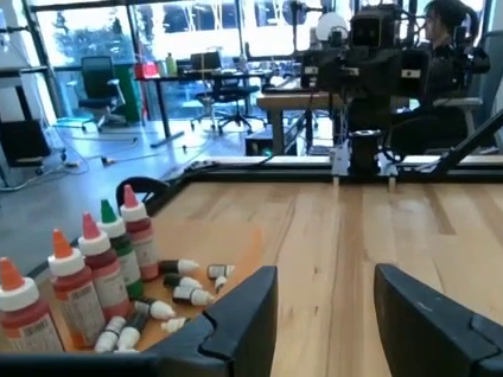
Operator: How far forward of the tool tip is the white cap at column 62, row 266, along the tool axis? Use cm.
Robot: 20.5 cm
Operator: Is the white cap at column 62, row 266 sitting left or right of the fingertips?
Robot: left
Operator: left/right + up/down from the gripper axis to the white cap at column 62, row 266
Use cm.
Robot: 21.5 cm left / 10.0 cm down
